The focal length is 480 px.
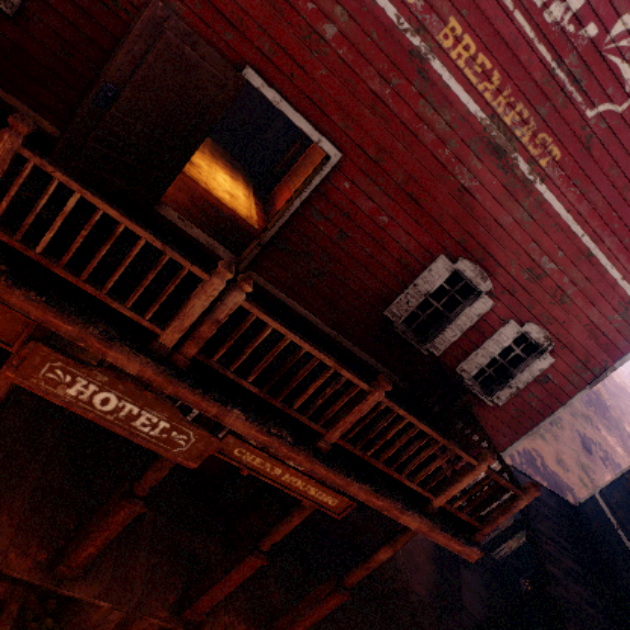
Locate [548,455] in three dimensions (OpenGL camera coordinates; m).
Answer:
(16.72, -10.00, -35.48)

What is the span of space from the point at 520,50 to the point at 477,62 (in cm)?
61

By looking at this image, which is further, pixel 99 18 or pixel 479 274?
pixel 479 274

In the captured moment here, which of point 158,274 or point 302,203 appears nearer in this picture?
point 158,274

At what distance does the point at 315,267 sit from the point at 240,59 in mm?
3166

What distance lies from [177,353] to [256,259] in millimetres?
3302

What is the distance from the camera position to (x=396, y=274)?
810cm

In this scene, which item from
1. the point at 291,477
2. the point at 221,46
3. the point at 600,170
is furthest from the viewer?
the point at 600,170

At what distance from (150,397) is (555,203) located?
6867mm

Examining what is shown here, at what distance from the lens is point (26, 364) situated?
426 centimetres

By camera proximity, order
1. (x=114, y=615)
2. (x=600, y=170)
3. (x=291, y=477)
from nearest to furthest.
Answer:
1. (x=291, y=477)
2. (x=114, y=615)
3. (x=600, y=170)

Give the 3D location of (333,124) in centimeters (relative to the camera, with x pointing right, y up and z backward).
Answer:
(26, 269, -680)

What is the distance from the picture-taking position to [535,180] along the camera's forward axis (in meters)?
7.67

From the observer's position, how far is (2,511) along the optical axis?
6400 mm

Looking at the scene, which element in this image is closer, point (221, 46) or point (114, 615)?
point (221, 46)

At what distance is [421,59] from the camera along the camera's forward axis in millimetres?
6560

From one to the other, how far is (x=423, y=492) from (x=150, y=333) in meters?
3.84

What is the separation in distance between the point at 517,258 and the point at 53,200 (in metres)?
7.03

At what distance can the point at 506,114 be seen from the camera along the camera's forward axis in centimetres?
711

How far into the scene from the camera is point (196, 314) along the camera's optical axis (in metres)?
4.40

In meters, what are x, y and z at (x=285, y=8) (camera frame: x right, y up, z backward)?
(-0.38, 3.87, -6.03)

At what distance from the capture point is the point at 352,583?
7490 mm

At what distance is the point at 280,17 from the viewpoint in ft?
19.9
